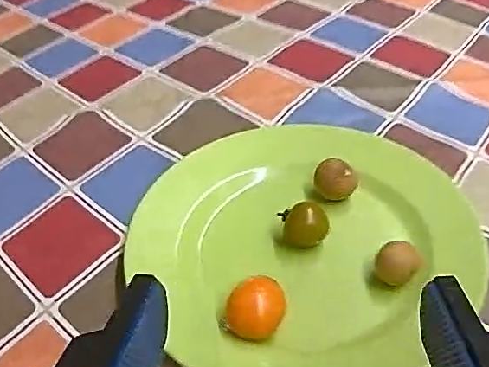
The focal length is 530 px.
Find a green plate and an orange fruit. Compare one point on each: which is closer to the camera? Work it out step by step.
Green plate: at (205, 228), depth ≈ 34.0 cm
Orange fruit: at (254, 313), depth ≈ 26.5 cm
Depths: 26.5 < 34.0
Closer to the camera: orange fruit
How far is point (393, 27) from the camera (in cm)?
58.8
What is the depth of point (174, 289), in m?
0.293
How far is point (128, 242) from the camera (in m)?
0.310
